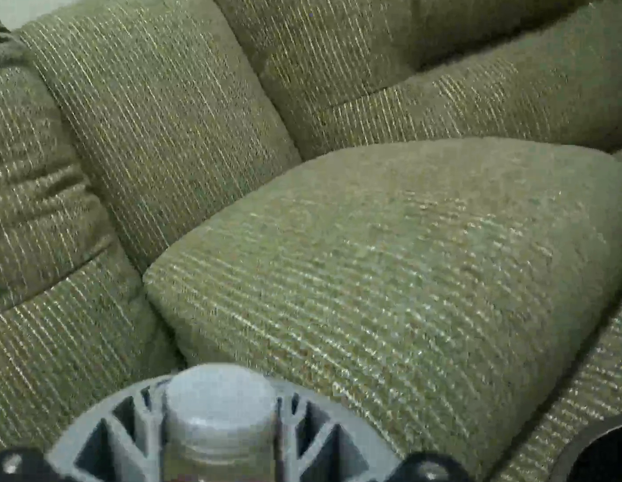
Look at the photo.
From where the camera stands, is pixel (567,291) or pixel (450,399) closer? pixel (450,399)
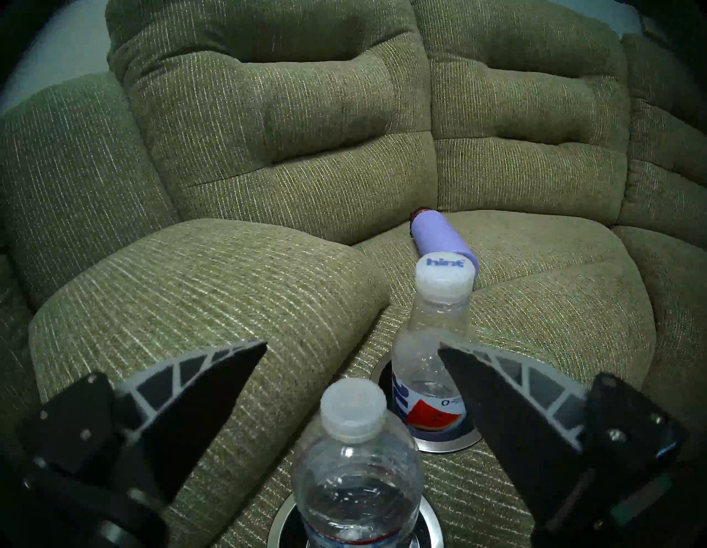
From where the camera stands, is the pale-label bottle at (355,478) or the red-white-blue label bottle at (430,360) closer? pale-label bottle
